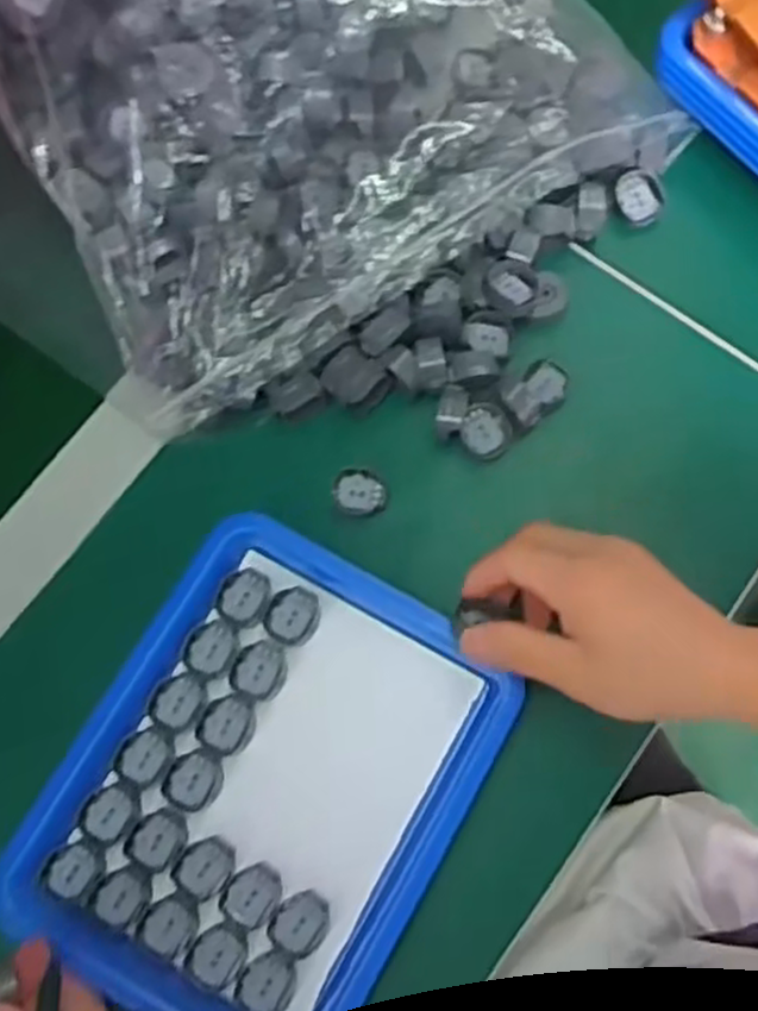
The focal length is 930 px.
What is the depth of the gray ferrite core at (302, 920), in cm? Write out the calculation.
Endpoints: (319, 894), (279, 949)
Actual span ≈ 3.2 cm
Span in the image = √((319 - 279)² + (949 - 894)²) = 68 px
Depth = focal length × actual span / span in the image = 930 × 3.2 / 68 = 43.8 cm
